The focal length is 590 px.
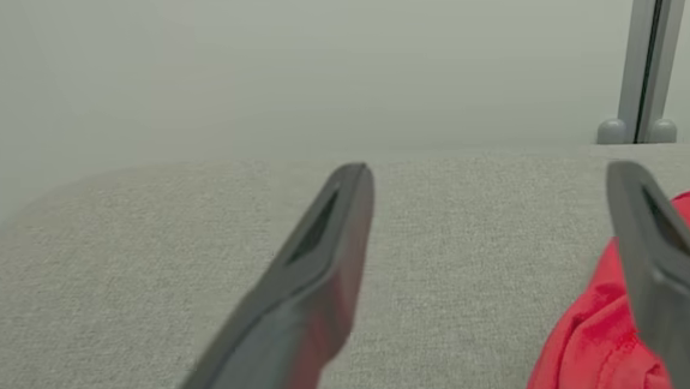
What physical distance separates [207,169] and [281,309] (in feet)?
1.45

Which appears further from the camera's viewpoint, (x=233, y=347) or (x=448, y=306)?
(x=448, y=306)

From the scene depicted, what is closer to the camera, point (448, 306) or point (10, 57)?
point (448, 306)

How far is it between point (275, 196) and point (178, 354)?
0.486 feet

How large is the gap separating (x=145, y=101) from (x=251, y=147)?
0.14 meters

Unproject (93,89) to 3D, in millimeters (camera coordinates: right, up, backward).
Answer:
(-316, 138, -850)

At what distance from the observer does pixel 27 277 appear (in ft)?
1.32

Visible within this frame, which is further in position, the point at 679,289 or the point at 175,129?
the point at 175,129

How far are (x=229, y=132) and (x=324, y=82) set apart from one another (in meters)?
0.15

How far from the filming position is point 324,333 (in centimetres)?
8.3

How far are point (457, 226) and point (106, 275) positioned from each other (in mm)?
205

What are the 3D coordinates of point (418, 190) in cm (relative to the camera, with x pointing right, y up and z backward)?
(5.1, 0.2, -42.1)

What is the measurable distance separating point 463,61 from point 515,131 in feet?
0.42

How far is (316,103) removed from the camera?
81.4cm

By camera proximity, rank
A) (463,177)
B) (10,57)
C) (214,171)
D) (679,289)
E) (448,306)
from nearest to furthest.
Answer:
(679,289)
(448,306)
(463,177)
(214,171)
(10,57)

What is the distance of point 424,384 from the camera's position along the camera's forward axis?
10.71 inches

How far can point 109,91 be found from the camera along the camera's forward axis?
2.784ft

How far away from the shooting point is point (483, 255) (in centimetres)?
34.2

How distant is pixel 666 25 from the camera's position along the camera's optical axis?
678 mm

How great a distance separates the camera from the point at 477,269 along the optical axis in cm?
33.1

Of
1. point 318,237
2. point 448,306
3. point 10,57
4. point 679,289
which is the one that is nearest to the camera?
point 679,289

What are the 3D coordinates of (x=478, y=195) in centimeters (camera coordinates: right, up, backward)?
(9.2, -0.1, -40.7)

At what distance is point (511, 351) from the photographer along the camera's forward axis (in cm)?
27.7
